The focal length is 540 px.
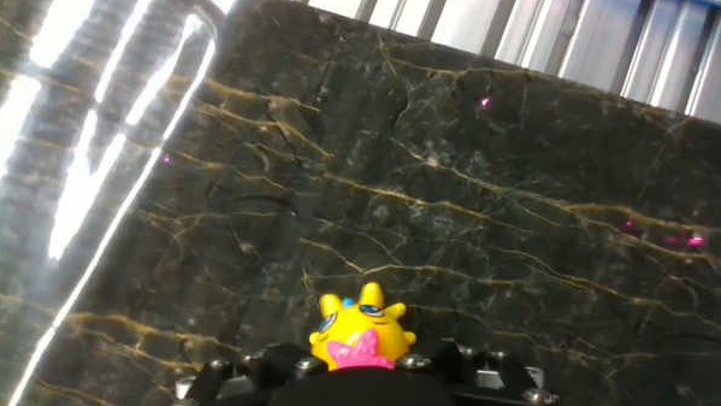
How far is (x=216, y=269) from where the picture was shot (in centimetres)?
29.9

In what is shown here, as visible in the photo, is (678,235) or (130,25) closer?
(678,235)

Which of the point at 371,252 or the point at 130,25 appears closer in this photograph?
the point at 371,252

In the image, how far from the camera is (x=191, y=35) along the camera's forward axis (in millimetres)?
314

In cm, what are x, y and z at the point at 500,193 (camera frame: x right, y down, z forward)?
(7.7, -0.5, 29.6)

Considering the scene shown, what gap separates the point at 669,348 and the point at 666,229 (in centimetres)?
6.2

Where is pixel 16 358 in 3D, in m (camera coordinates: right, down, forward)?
(-0.186, 0.084, 0.298)

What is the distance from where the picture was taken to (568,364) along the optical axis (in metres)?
0.284

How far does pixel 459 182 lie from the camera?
29.8cm

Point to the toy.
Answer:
[361, 329]

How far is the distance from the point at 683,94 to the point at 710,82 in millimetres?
17

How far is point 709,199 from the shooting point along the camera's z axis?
11.46 inches

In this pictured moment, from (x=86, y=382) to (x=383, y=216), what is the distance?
0.182 m

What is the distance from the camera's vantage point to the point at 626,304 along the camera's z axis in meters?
0.286

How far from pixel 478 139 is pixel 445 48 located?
2.18 inches

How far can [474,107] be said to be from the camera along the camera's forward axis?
0.994 feet

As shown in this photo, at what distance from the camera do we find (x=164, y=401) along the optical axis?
0.293 meters
